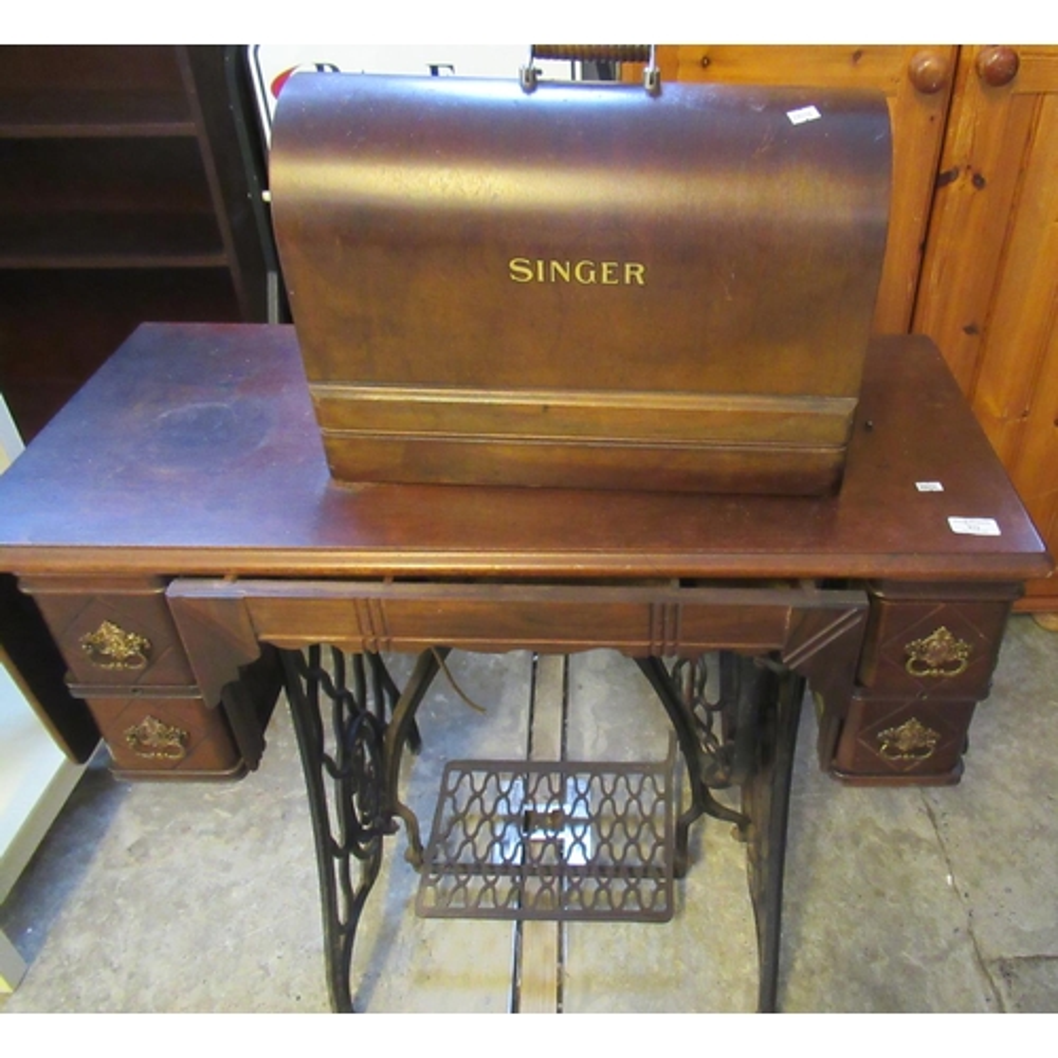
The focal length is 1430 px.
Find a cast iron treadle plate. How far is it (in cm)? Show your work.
Pixel: (551, 843)
Opposite edges: (426, 851), (671, 836)
Size in pixels = √((671 - 426)² + (851 - 836)²) = 245 px
True size ≈ 30.5 cm
Distance = focal length · true size / size in pixels = 1430 · 30.5 / 245 = 178.0 cm
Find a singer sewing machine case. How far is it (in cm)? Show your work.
Pixel: (580, 278)
Opposite edges: (280, 257), (872, 295)
Size in pixels = √((872 - 280)² + (295 - 257)²) = 593 px
True size ≈ 50.1 cm
Distance = focal length · true size / size in pixels = 1430 · 50.1 / 593 = 120.8 cm
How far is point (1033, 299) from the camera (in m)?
1.717
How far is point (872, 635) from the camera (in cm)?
128.5
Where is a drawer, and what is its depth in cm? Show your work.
Pixel: (115, 631)
Opposite edges: (22, 585), (193, 676)
Size in pixels = √((193 - 22)² + (676 - 585)²) = 194 px
True size ≈ 17.8 cm
Distance = focal length · true size / size in pixels = 1430 · 17.8 / 194 = 131.2 cm
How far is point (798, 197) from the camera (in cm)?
117.2
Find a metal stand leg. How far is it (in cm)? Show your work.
Pixel: (350, 781)
Opposite edges: (341, 1010), (354, 654)
Size in pixels = √((354 - 341)² + (1010 - 654)²) = 356 px
True size ≈ 41.2 cm
Distance = focal length · true size / size in pixels = 1430 · 41.2 / 356 = 165.5 cm
